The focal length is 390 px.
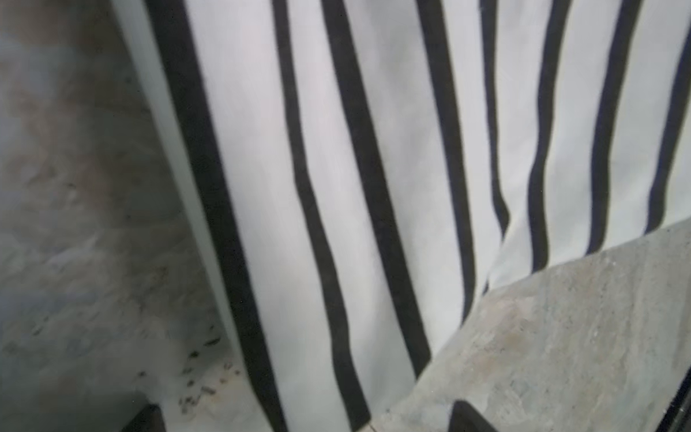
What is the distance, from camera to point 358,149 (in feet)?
0.28

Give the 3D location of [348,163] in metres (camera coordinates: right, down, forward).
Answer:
(0.000, -0.011, 0.085)

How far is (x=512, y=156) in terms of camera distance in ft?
0.37

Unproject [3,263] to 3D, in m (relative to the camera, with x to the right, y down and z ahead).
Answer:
(-0.069, 0.009, 0.072)

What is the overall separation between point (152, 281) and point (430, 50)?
0.08 metres

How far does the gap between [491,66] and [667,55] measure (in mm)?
64

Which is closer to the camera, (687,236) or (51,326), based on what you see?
(51,326)

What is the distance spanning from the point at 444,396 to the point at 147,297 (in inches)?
4.48

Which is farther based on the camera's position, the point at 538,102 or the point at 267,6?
the point at 538,102

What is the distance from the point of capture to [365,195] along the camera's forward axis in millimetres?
90

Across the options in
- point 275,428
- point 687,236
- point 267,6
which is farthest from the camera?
point 687,236

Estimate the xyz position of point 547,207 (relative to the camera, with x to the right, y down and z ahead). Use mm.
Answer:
(62, -3, 129)

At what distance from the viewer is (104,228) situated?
0.261 ft

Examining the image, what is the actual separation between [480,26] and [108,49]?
0.261ft

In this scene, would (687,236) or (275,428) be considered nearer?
(275,428)

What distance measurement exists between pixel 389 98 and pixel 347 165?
16mm

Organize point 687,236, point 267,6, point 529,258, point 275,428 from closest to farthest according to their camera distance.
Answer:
1. point 267,6
2. point 275,428
3. point 529,258
4. point 687,236

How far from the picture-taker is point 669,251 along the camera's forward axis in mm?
214

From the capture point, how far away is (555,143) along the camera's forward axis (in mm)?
117

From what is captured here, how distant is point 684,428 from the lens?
28.0 cm

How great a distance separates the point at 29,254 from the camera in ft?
0.24

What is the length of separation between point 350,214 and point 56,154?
0.204ft

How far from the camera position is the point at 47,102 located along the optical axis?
0.226ft
